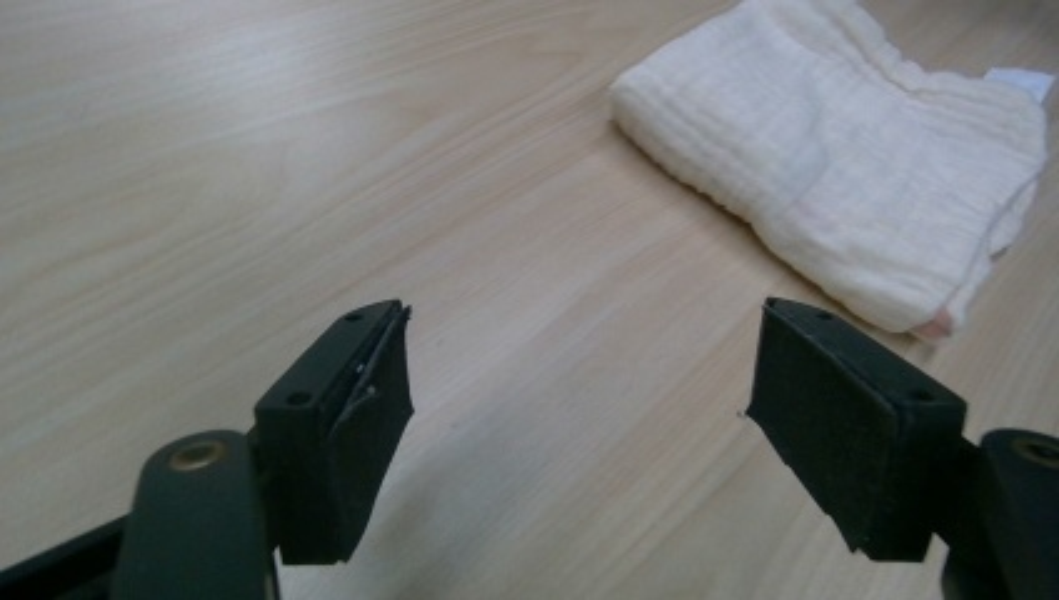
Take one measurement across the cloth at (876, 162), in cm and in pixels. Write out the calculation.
Physical size ≈ 15.3 cm
Opposite edges: (678, 40), (1007, 243)
Apparent size = √((1007 − 678)² + (243 − 40)²) = 387 px
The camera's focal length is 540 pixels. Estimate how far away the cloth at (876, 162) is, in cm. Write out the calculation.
Depth = focal length × physical size ÷ apparent size = 540 × 15.3 ÷ 387 = 21.3 cm
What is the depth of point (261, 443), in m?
0.066
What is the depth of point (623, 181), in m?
0.200
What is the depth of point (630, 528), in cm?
13.4
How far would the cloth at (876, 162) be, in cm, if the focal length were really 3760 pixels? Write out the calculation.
Depth = focal length × physical size ÷ apparent size = 3760 × 15.3 ÷ 387 = 148.7 cm
